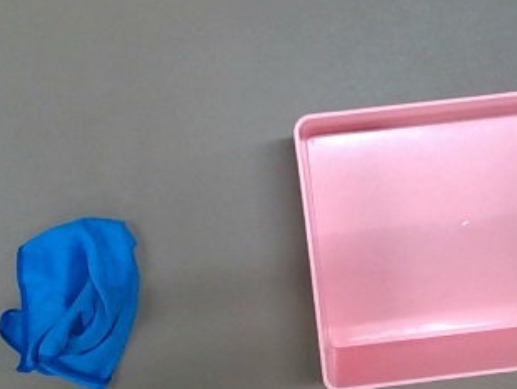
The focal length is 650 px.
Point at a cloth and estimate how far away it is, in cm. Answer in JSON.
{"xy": [77, 272], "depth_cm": 61.5}
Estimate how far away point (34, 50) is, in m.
0.62
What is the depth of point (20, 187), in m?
0.64
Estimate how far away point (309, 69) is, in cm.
62.3
